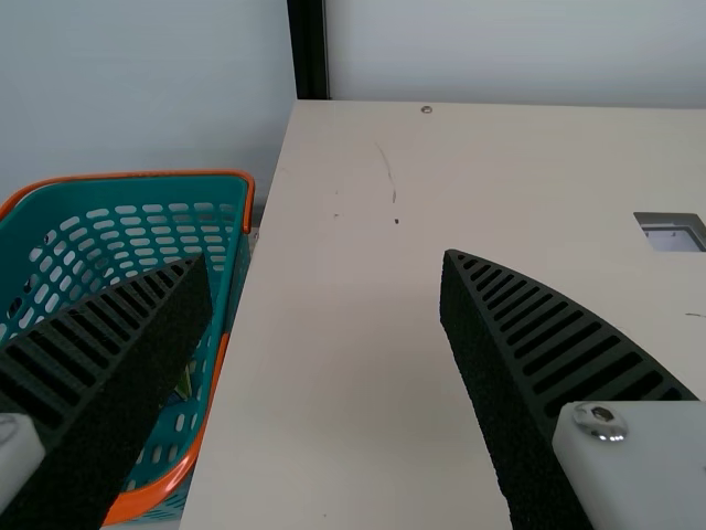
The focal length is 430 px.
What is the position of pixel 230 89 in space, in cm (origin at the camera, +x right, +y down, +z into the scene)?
(-17.2, -23.5, 60.0)

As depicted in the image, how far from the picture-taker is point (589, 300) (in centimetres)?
34.8

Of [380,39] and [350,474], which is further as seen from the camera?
[380,39]

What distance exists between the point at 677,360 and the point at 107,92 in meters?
0.73

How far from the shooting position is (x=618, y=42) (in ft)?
1.73

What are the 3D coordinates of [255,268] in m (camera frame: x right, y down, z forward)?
(-0.083, 0.009, 0.368)

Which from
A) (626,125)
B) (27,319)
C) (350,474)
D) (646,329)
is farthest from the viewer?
(626,125)

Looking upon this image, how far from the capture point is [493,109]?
0.54m

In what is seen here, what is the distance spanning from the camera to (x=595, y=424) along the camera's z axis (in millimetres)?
65

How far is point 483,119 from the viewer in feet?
1.72

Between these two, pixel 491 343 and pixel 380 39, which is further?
pixel 380 39

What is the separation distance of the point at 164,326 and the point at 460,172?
15.73 inches

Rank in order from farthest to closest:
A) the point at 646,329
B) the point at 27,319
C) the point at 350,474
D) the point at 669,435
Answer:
the point at 27,319 > the point at 646,329 > the point at 350,474 > the point at 669,435

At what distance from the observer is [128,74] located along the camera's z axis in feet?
1.93

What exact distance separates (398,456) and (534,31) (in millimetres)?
513

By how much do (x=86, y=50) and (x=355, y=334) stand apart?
0.54 metres

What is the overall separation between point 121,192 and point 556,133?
538 millimetres

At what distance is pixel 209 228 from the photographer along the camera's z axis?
585 millimetres

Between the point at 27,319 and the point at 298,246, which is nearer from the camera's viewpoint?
the point at 298,246

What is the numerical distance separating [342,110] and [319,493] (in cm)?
43.0

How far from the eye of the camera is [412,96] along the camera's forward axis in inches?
23.20

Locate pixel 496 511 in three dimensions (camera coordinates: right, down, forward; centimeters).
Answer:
(8.4, 14.8, 24.8)

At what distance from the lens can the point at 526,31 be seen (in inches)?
20.57
